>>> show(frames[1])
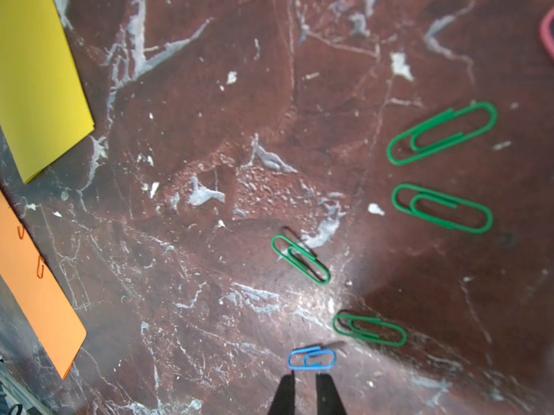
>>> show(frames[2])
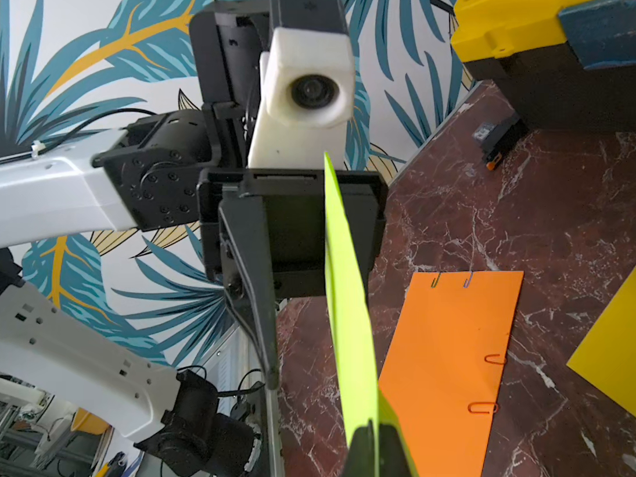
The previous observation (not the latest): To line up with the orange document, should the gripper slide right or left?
left
